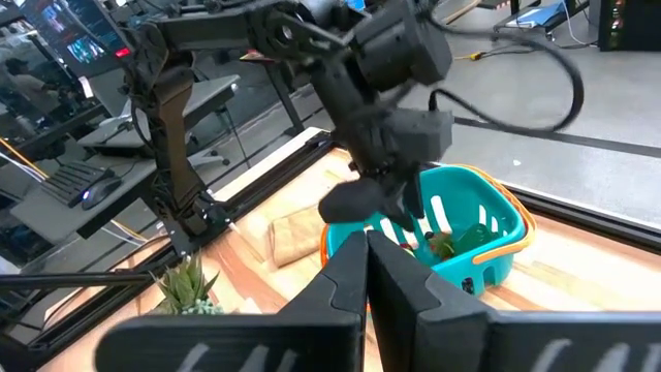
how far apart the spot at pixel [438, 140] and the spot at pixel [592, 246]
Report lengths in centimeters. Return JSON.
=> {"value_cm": 26.0}
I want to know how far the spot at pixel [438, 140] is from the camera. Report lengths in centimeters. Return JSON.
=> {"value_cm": 31.4}
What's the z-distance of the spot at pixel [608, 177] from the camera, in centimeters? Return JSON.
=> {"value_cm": 159.7}
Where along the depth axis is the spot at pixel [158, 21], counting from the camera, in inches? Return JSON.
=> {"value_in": 15.4}
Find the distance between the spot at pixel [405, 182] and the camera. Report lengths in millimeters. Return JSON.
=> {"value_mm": 351}
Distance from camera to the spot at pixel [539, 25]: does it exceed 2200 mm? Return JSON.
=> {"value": true}
